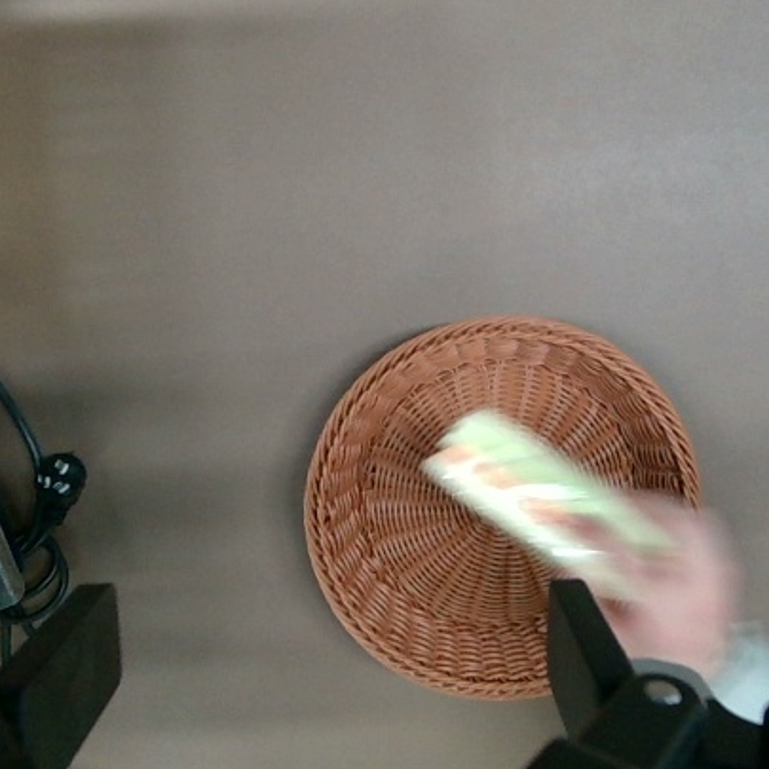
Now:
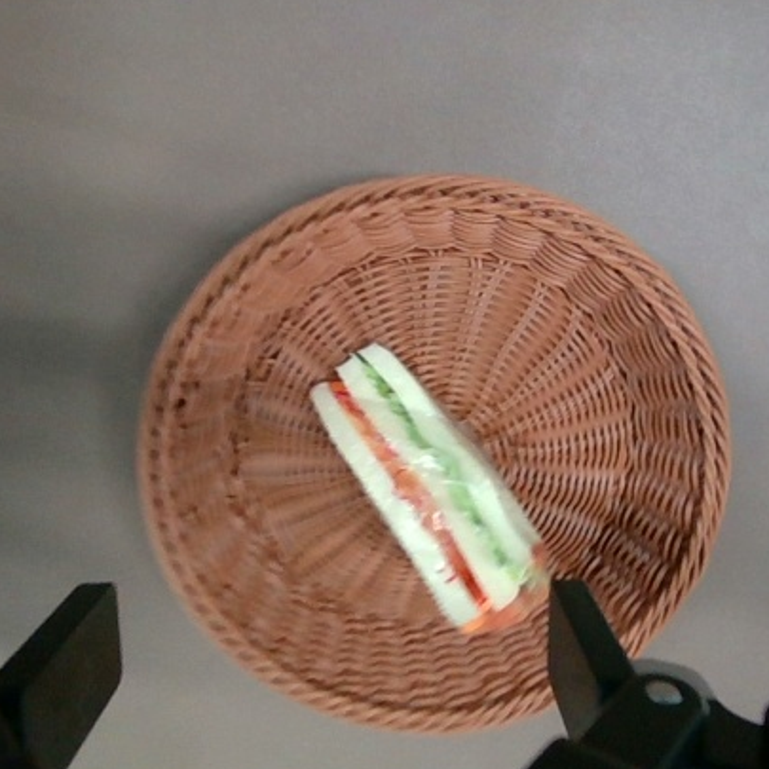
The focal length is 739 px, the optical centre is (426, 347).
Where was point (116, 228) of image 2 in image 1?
[249, 422]
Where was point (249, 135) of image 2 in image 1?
[314, 337]
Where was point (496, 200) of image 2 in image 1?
[479, 331]
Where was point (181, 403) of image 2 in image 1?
[327, 519]
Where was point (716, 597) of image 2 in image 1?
[730, 536]
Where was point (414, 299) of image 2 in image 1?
[450, 404]
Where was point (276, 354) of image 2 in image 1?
[374, 468]
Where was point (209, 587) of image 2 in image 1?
[381, 634]
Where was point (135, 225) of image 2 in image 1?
[260, 416]
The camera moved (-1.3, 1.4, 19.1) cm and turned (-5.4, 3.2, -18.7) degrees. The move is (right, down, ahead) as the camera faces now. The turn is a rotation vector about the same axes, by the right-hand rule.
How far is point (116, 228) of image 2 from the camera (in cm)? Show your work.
In image 1: (249, 422)
Lens distortion: small
Corrected for the turn = (249, 422) rotated by (5.4, -3.2, 18.7) degrees = (202, 286)
Disparity in x = 202 − 116 = 86 px
Pixels from centre = 202 − 426 = -224 px
Depth = (focal length × move right − pixels from centre × move ahead) ÷ disparity = (739 × (-1.3) − (-224) × 19.1) ÷ 86 = (-960.7 − (-4278.4)) ÷ 86 = 3317.7 ÷ 86 = 38.6 cm
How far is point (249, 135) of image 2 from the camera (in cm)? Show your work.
In image 1: (314, 337)
Lens distortion: small
Corrected for the turn = (314, 337) rotated by (5.4, -3.2, 18.7) degrees = (292, 225)
Disparity in y = 225 − 135 = 90 px
Pixels from centre = 225 − 347 = -122 px
Depth = (focal length × move down − pixels from centre × move ahead) ÷ disparity = (739 × 1.4 − (-122) × 19.1) ÷ 90 = (1034.6 − (-2330.2)) ÷ 90 = 3364.8 ÷ 90 = 37.4 cm
